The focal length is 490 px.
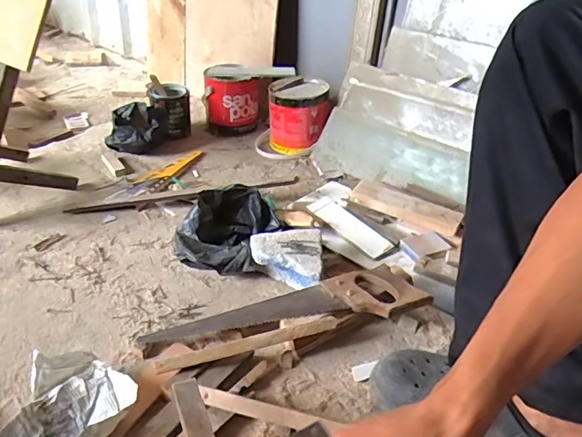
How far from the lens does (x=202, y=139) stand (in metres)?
1.336

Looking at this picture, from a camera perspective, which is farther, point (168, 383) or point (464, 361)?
point (168, 383)

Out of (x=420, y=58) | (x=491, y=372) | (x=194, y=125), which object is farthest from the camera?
(x=194, y=125)

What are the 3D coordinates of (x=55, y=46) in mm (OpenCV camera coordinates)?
(-1008, -734, 2037)

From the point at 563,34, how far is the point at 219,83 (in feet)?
3.216

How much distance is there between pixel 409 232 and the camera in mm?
995

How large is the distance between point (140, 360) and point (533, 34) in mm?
625

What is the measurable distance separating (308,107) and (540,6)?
75.1 cm

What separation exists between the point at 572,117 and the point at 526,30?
0.097 meters

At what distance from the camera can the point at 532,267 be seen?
37.4cm

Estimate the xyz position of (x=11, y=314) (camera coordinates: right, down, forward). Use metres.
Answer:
(-0.444, 0.153, 0.752)

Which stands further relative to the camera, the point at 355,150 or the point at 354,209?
the point at 355,150

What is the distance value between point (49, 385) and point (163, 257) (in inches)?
12.55

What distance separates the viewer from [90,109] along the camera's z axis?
154.1cm

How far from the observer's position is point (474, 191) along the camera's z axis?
23.48 inches

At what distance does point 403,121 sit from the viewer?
1153 mm

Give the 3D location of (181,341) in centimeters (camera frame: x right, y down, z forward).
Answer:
(-16.2, 18.2, 71.8)

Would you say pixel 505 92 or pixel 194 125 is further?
pixel 194 125

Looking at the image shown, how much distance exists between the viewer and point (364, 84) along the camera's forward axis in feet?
4.073

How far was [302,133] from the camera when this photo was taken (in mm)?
1266

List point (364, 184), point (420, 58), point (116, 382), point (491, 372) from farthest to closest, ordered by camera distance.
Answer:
point (420, 58) > point (364, 184) > point (116, 382) > point (491, 372)

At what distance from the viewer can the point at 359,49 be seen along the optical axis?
1.267m

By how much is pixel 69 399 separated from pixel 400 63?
3.317ft
